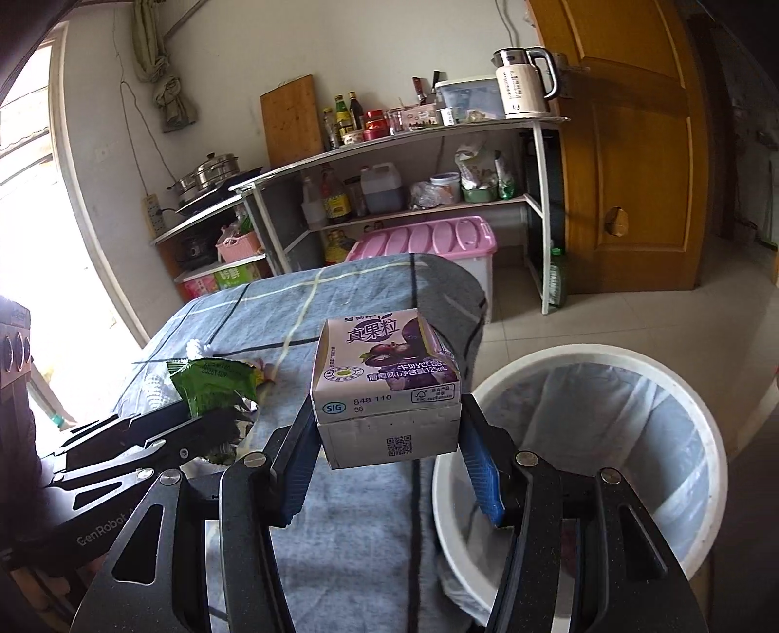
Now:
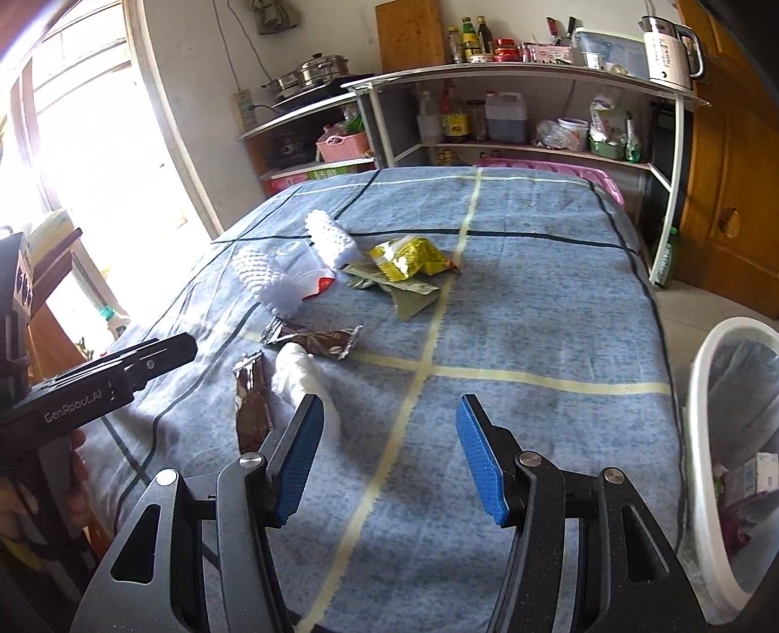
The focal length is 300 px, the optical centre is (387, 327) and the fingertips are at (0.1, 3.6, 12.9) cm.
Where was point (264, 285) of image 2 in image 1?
[158, 407]
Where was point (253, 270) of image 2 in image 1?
[153, 395]
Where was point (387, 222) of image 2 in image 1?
[242, 341]
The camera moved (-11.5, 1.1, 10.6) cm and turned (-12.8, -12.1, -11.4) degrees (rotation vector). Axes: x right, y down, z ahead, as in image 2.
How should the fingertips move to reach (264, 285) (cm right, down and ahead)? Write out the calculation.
Same point in image 1: (158, 407)
Lens distortion: too large to triangulate
Depth ≈ 21.4 cm
Right of the camera ≈ -9.4 cm
Down from the camera ≈ -3.2 cm
From the fingertips = (right, down, depth) - fingertips = (-9.4, -3.2, 21.4) - (0.1, 3.6, 12.9) = (-9.5, -6.8, 8.5) cm
Between the fingers? no
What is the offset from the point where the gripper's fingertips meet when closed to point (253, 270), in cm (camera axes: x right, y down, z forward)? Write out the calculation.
Same point in image 1: (153, 395)
Lens distortion: too large to triangulate
Depth ≈ 24.2 cm
Right of the camera ≈ -11.8 cm
Down from the camera ≈ -5.0 cm
From the fingertips = (right, down, depth) - fingertips = (-11.8, -5.0, 24.2) - (0.1, 3.6, 12.9) = (-11.9, -8.6, 11.3) cm
Between the fingers? no
